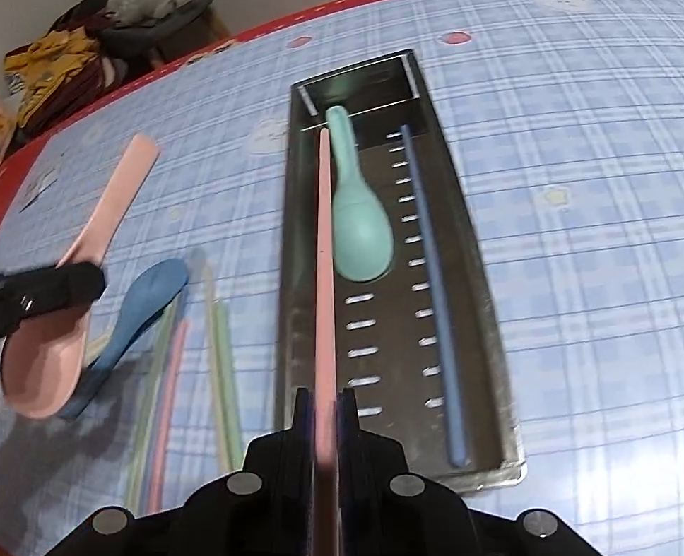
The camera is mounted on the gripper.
Operator: i need the depth for the spot at (592,52)
[A] 50 cm
[B] 29 cm
[C] 16 cm
Robot: [B] 29 cm
Operator: Looking at this photo, what's the depth of the spot at (125,242)?
[A] 7 cm
[B] 35 cm
[C] 77 cm
[D] 16 cm
Robot: [B] 35 cm
Operator: Judge whether the spot at (497,416) lies more than 24 cm away from the camera.
[A] No
[B] Yes
Robot: [A] No
Operator: What's the depth to the spot at (320,268)?
[A] 16 cm
[B] 26 cm
Robot: [A] 16 cm
Operator: Depth reading at the spot at (210,196)?
[A] 68 cm
[B] 34 cm
[C] 137 cm
[D] 274 cm
Robot: [B] 34 cm
Operator: Need depth of the spot at (270,371) from the camera.
[A] 24 cm
[B] 15 cm
[C] 9 cm
Robot: [A] 24 cm
